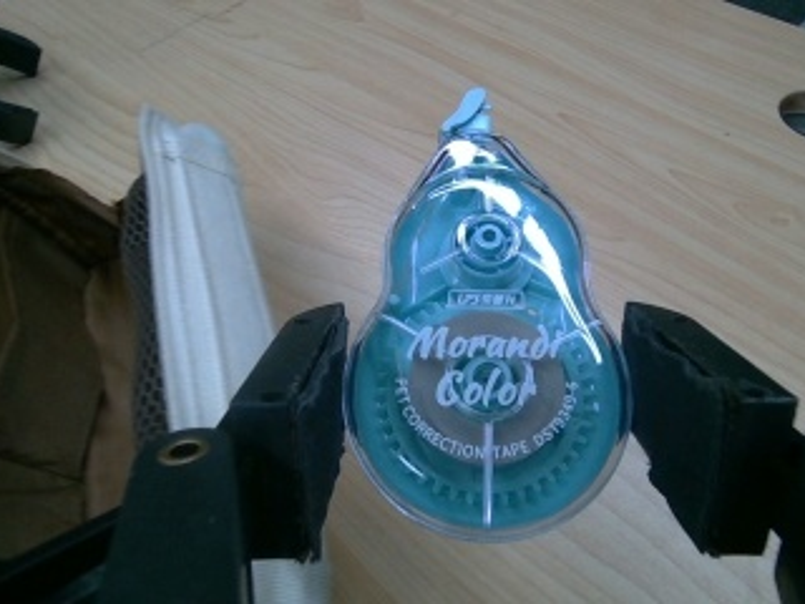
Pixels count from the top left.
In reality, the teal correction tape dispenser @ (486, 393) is 0.039 metres wide.
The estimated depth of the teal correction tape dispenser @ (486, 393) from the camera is 0.080 metres.
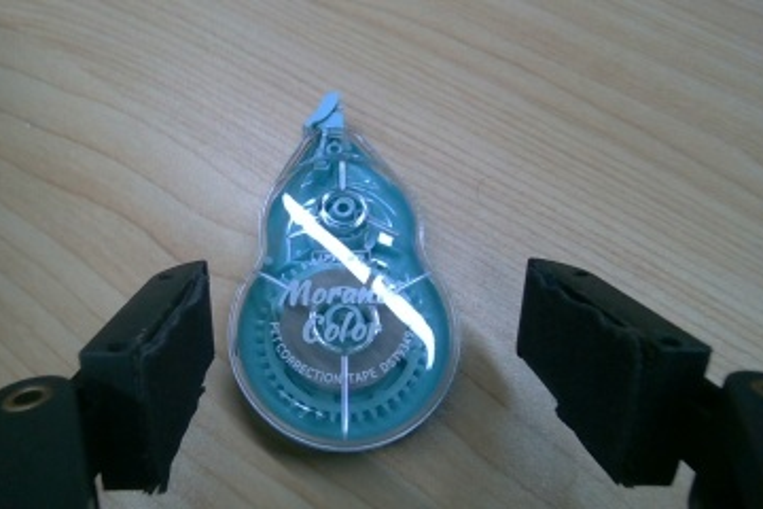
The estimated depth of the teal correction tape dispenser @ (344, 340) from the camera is 0.099 metres.
